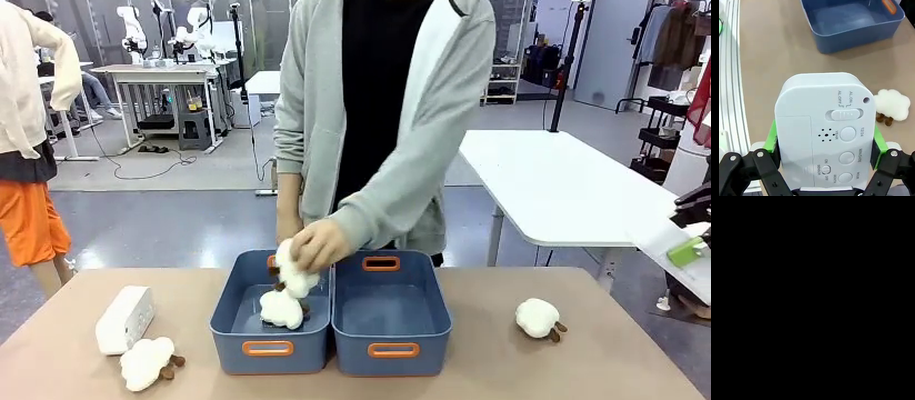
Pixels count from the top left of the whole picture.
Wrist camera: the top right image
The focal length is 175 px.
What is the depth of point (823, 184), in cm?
11.4
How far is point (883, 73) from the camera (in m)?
0.467
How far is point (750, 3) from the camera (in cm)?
63.1
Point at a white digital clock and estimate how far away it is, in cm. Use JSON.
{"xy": [826, 129], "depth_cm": 10.7}
